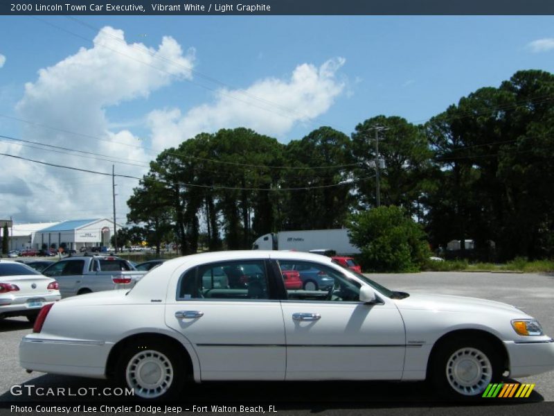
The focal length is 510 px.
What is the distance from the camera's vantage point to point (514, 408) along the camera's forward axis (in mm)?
5359

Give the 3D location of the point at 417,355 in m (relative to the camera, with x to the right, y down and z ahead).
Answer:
(1.47, 1.54, 5.39)

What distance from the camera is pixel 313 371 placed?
5328 millimetres

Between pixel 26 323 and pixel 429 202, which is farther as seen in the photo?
pixel 429 202

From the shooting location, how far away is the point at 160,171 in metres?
70.8

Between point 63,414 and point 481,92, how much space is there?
200 ft

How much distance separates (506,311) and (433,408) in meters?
1.34

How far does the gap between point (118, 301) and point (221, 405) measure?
1569 mm

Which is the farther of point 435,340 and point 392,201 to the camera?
point 392,201

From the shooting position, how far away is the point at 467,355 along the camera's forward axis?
547cm

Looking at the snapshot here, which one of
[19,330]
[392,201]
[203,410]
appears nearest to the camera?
[203,410]

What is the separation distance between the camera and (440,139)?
204 ft

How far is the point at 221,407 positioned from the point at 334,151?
61694 millimetres

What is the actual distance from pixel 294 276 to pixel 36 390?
3.38m

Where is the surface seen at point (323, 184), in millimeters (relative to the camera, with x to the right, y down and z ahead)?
(6057, -3096, 66562)

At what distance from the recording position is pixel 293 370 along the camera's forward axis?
209 inches

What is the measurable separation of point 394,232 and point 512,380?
105 feet

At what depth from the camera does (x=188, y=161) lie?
7031cm

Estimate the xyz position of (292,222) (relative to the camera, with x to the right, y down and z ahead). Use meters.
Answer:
(2.11, 2.02, 69.56)

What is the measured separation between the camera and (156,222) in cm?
7581

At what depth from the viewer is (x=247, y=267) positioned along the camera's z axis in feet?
18.7

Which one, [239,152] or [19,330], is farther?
[239,152]

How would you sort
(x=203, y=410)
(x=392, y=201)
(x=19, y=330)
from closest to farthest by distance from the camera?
(x=203, y=410) < (x=19, y=330) < (x=392, y=201)
